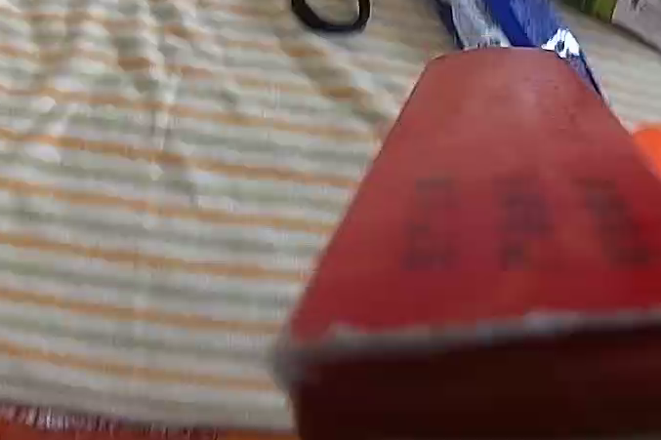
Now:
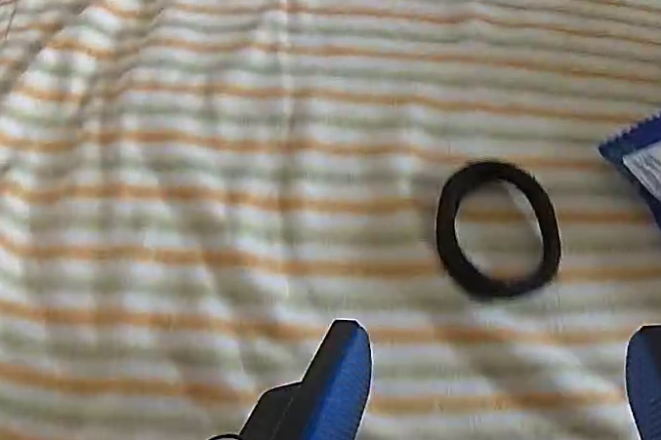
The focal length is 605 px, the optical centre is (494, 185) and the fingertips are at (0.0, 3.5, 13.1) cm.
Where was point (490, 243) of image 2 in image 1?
[326, 8]
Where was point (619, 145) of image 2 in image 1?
out of view
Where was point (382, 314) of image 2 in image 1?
[250, 33]
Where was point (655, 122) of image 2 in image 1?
out of view
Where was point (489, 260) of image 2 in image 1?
[323, 14]
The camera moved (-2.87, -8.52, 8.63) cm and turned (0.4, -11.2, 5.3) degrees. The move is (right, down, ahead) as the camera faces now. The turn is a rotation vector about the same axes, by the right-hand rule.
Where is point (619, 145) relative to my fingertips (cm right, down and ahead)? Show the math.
Same point in image 1: out of view, so can't triangulate
Depth by eye ≈ 18.3 cm
Right of the camera = (x − centre x) × depth ÷ focal length = (619 − 494) × 18.3 ÷ 605 = 3.8 cm
Down from the camera = (y − centre y) × depth ÷ focal length = (145 − 185) × 18.3 ÷ 605 = -1.2 cm
From the fingertips = (right, down, depth) − fingertips = (3.8, -1.2, 18.3) − (0.0, 3.5, 13.1) = (3.8, -4.7, 5.2) cm
Would the fingertips close on that exact spot? no
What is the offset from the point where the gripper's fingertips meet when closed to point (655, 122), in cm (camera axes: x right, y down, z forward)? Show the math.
Same point in image 1: out of view, so can't triangulate
Depth by eye ≈ 18.8 cm
Right of the camera ≈ 5.2 cm
Down from the camera ≈ -2.0 cm
From the fingertips = (right, down, depth) − fingertips = (5.2, -2.0, 18.8) − (0.0, 3.5, 13.1) = (5.2, -5.5, 5.7) cm
Would the fingertips close on that exact spot? no
